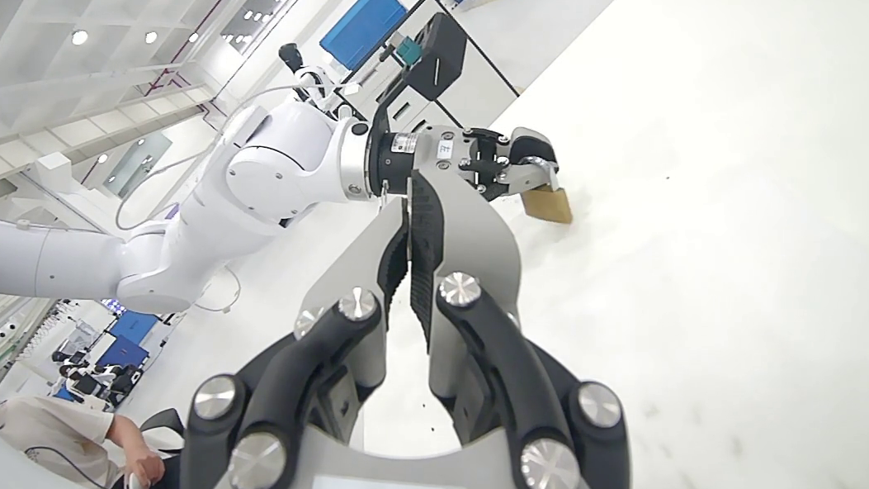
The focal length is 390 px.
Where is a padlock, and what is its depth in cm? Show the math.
Position in the image: (548, 205)
Endpoints: (521, 199), (569, 207)
Apparent span = √((569 − 521)² + (207 − 199)²) = 49 px
True span ≈ 4.2 cm
Depth = focal length × true span / apparent span = 390 × 4.2 / 49 = 33.4 cm
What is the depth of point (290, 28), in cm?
592.8
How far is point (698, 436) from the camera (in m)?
0.174
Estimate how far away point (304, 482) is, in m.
0.060
